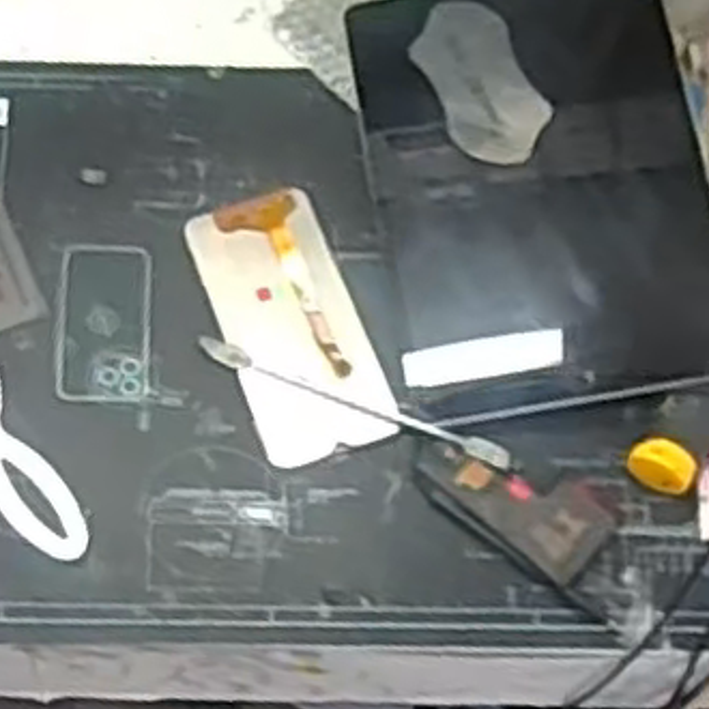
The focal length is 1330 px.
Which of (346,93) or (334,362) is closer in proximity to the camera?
(334,362)

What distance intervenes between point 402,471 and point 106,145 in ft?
0.807

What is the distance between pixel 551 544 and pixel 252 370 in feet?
0.568

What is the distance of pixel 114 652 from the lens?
62.9 centimetres

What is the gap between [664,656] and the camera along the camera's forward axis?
68.8cm

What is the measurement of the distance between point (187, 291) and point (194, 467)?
3.86 inches

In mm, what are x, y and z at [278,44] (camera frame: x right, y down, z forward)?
(-45, -179, 779)

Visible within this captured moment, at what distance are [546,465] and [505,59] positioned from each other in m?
0.222

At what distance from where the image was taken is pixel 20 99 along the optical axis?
0.741 meters

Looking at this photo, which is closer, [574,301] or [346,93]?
[574,301]

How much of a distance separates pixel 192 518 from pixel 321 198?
0.642 feet

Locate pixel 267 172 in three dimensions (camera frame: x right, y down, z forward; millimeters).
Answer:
(-48, -100, 741)

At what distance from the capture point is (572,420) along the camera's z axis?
698 millimetres

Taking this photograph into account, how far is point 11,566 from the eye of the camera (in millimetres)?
623

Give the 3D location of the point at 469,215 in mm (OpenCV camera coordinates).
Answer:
(60, -72, 714)

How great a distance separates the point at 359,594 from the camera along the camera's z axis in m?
0.641

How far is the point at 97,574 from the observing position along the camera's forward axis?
62.7 cm

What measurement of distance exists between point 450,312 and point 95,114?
0.227 meters

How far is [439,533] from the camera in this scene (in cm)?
65.6

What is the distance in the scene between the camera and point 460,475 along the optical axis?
669mm

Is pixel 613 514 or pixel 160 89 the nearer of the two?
pixel 613 514
